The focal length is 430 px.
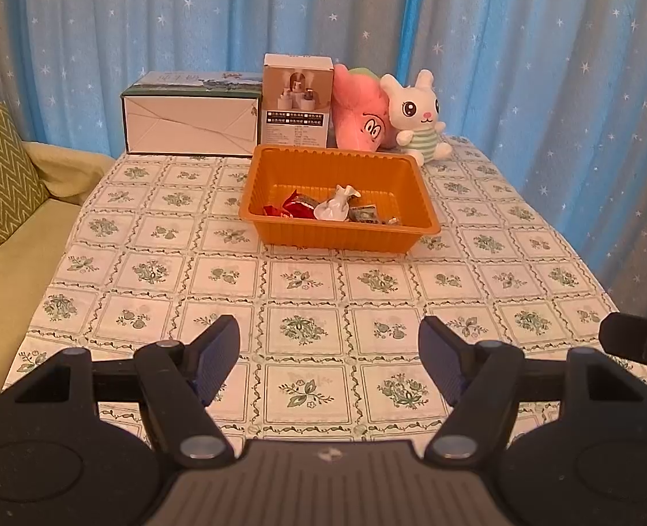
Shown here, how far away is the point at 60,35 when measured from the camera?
3.469 ft

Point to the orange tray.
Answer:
(387, 178)

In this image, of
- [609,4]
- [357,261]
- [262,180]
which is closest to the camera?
[357,261]

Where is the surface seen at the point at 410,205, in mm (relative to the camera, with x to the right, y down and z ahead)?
(138, -90, 674)

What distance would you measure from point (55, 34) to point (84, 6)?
0.160 metres

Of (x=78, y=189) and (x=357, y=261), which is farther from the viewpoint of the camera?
(x=78, y=189)

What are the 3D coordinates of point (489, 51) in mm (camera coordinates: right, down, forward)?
(421, -523, 933)

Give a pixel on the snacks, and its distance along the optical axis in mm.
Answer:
[335, 208], 653 mm

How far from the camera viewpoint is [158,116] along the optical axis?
0.757 meters

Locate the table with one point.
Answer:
(514, 270)

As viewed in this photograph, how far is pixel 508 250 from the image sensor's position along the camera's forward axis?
65.7 centimetres

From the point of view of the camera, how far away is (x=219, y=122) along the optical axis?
2.555ft

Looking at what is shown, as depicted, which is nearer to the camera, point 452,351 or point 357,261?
point 452,351

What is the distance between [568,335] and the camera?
0.515 metres

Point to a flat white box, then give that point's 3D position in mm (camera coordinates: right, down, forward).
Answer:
(191, 123), at (-257, -265, 773)

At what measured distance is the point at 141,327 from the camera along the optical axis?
18.59 inches

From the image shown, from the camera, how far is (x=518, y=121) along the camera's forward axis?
103.6 cm

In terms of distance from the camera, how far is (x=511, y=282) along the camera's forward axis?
598 millimetres

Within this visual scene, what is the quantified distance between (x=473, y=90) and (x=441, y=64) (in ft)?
0.413

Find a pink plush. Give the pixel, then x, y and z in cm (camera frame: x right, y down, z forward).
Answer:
(361, 111), at (7.6, -30.2, 82.6)

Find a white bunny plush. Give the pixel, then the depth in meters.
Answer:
(418, 114), 0.796 meters

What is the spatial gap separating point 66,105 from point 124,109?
70.9cm

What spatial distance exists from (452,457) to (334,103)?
2.779ft
